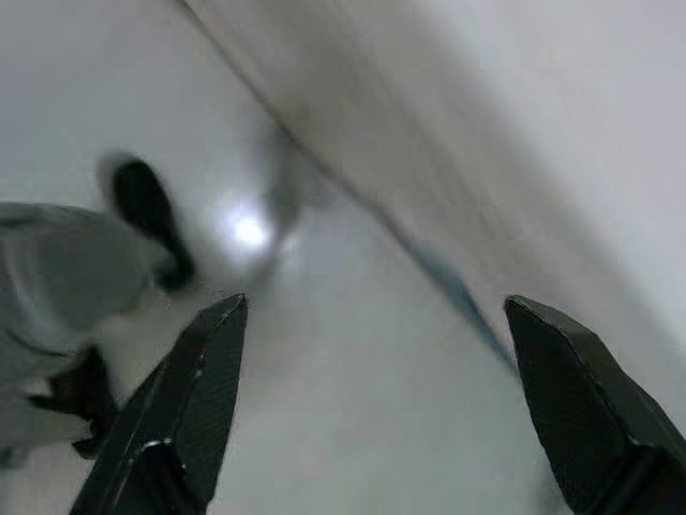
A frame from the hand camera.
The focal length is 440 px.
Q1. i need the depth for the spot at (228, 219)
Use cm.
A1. 61.9cm

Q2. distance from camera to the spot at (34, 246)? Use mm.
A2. 231mm

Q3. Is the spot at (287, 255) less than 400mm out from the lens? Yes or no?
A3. no

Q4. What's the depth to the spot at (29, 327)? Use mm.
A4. 233mm

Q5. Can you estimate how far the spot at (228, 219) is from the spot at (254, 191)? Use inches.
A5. 2.1in

